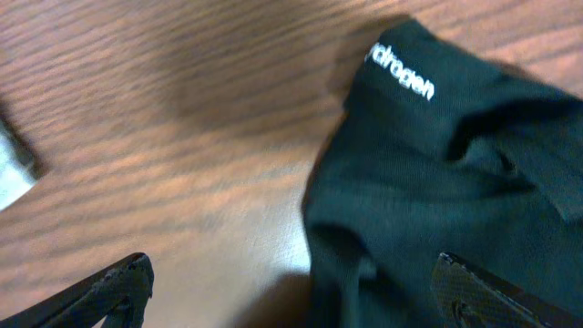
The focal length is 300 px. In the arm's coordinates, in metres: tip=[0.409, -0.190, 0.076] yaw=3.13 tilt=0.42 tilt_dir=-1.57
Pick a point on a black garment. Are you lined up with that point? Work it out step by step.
Black garment: pixel (448, 176)
Going straight down, the gripper lands at: (292, 215)
Offset right in the picture ≈ 0.090 m
Offset up in the picture ≈ 0.025 m
Picture right, in the arm's axes = (cos(yaw), sin(yaw)) = (cos(3.13), sin(3.13)) = (-1.000, 0.012)
Picture up, in the arm's axes = (-sin(yaw), cos(yaw)) = (-0.012, -1.000)
Move = offset right × picture right + offset up × picture up = 0.090 × (-1.000, 0.012) + 0.025 × (-0.012, -1.000) = (-0.090, -0.024) m
Target = tip + move = (0.409, -0.190) + (-0.090, -0.024) = (0.319, -0.214) m
Length of the move = √((-0.090)² + (-0.024)²) = 0.093 m
Lined up (within 0.02 m)? 0.093 ≥ 0.02, so no
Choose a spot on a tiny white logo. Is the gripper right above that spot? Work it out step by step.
Tiny white logo: pixel (412, 81)
Going straight down, the gripper lands at: (292, 215)
Offset right in the picture ≈ 0.061 m
Offset up in the picture ≈ 0.075 m
Picture right, in the arm's axes = (cos(yaw), sin(yaw)) = (cos(3.13), sin(3.13)) = (-1.000, 0.012)
Picture up, in the arm's axes = (-sin(yaw), cos(yaw)) = (-0.012, -1.000)
Move = offset right × picture right + offset up × picture up = 0.061 × (-1.000, 0.012) + 0.075 × (-0.012, -1.000) = (-0.062, -0.074) m
Target = tip + move = (0.409, -0.190) + (-0.062, -0.074) = (0.347, -0.264) m
Length of the move = √((-0.062)² + (-0.074)²) = 0.097 m
Lined up (within 0.02 m)? 0.097 ≥ 0.02, so no
